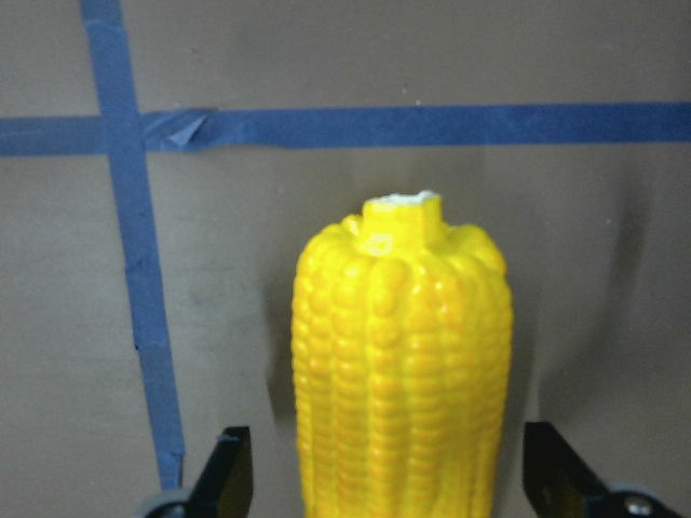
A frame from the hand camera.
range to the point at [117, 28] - 12 cm
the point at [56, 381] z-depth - 15 cm
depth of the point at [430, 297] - 10 cm
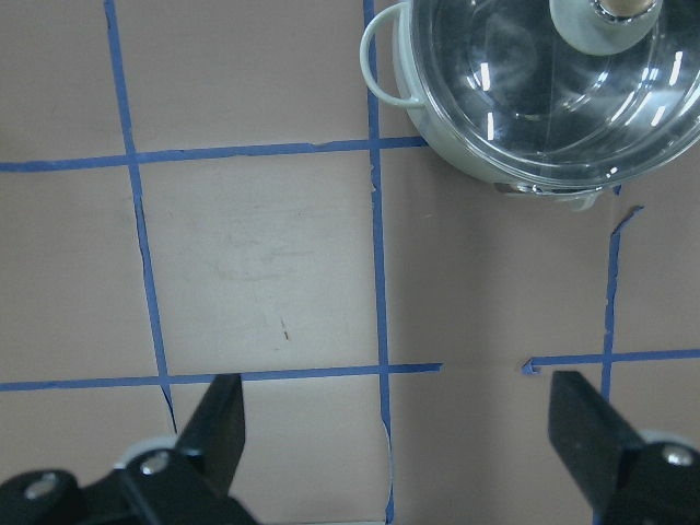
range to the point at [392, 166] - 50 cm
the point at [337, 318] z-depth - 53 cm
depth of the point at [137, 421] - 56 cm
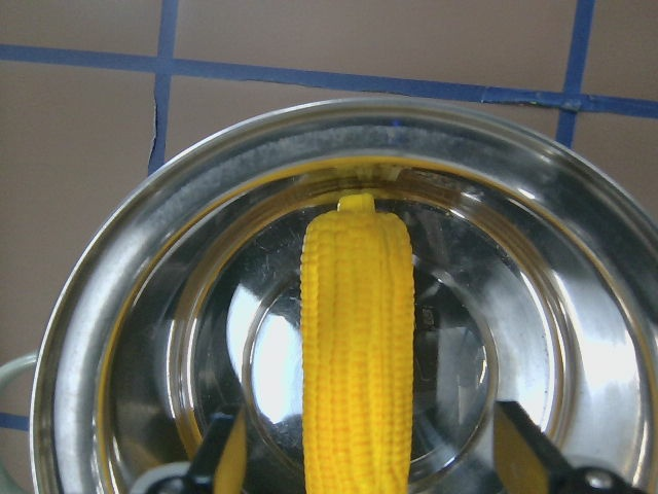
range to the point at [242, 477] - 15 cm
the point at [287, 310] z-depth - 25 cm
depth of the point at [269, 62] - 28 cm
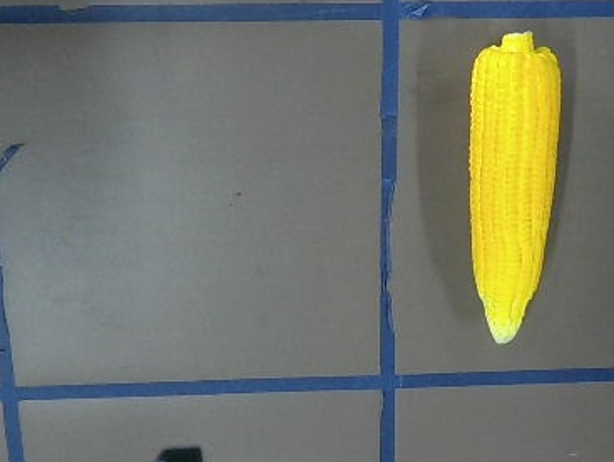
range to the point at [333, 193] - 48 cm
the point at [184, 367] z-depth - 52 cm
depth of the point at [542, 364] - 51 cm
